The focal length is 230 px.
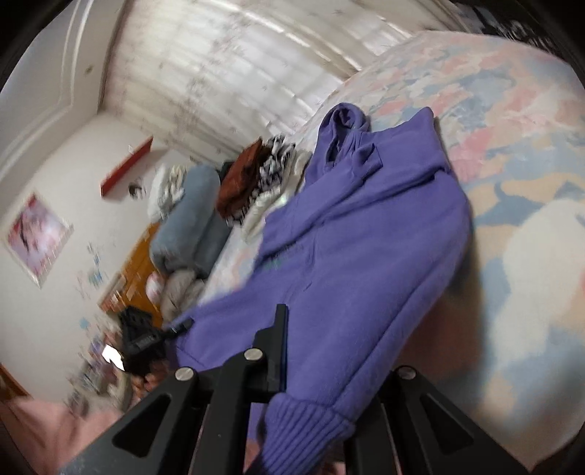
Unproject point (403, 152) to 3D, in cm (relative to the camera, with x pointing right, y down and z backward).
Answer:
(17.1, -15.3, -29.2)

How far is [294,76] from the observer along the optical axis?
1.163 meters

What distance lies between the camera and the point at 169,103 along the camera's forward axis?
1372 mm

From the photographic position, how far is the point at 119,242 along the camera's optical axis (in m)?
1.349

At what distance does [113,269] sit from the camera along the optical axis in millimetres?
1268

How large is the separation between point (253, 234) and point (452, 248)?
70.8 cm

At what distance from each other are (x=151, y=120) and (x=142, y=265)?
4.482 feet

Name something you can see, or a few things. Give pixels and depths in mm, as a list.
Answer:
- pale curtains [234,73]: 1171 mm

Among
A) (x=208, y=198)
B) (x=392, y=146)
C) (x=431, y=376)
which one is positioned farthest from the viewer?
(x=208, y=198)

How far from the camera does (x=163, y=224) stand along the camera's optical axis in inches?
42.71

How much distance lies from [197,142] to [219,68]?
0.738 meters

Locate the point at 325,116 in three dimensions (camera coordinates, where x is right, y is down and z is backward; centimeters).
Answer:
(10.5, -43.8, -63.0)

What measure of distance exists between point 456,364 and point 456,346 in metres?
0.016

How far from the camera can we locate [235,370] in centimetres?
7.2

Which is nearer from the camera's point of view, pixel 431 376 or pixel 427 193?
pixel 431 376

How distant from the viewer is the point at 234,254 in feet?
2.981

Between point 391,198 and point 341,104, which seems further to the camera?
point 341,104

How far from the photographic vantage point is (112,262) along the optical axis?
4.180ft
